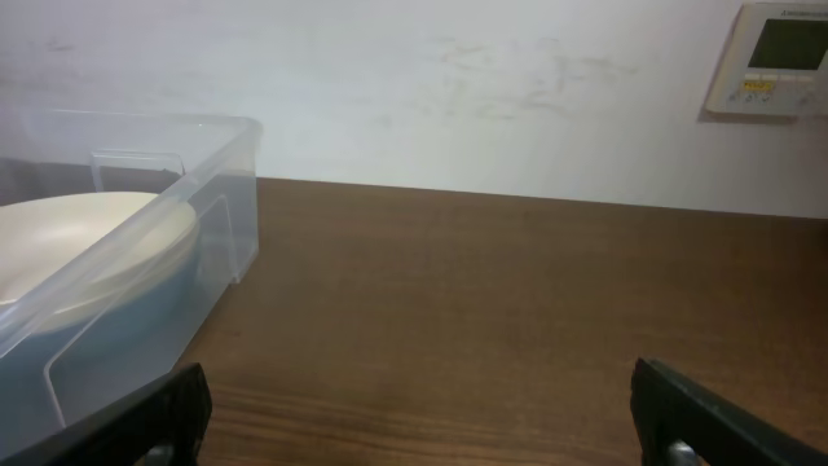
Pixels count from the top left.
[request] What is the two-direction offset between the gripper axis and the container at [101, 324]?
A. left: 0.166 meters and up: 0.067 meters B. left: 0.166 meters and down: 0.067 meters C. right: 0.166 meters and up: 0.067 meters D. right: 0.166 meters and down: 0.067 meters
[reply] B
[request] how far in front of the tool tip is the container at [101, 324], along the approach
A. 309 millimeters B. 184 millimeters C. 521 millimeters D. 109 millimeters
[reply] D
